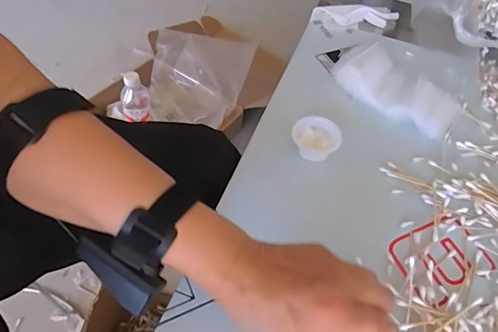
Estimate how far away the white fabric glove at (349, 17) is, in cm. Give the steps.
Endpoints: (311, 16), (398, 18)
Actual span ~ 14.0 cm
Span in pixels = sqrt((398 - 311)**2 + (18 - 16)**2) = 87 px
Focal length ~ 400 px
Depth = focal length * actual span / span in pixels = 400 * 14.0 / 87 = 64.4 cm
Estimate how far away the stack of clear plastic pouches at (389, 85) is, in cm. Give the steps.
Endpoints: (341, 56), (449, 130)
Actual span ~ 17.0 cm
Span in pixels = sqrt((449 - 341)**2 + (130 - 56)**2) = 131 px
Depth = focal length * actual span / span in pixels = 400 * 17.0 / 131 = 51.9 cm
